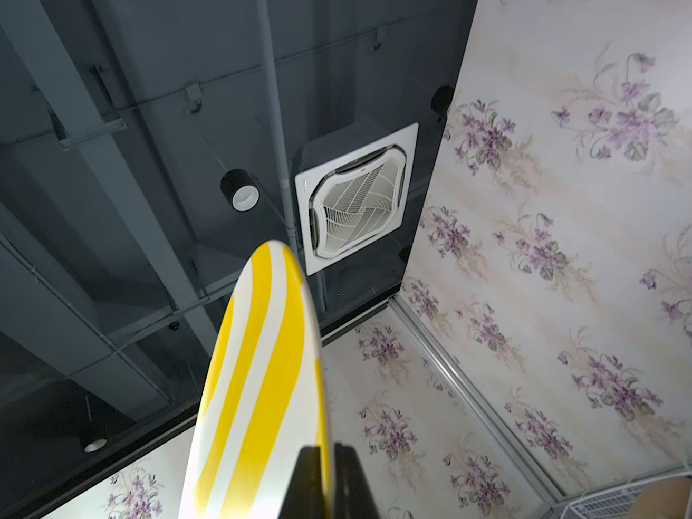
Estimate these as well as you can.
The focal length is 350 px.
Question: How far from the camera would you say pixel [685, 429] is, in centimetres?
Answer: 51.5

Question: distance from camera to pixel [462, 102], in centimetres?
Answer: 60.1

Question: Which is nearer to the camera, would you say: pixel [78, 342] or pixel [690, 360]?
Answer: pixel [690, 360]

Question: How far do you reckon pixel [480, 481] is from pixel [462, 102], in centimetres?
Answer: 73.3

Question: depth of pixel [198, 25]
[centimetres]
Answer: 197.2

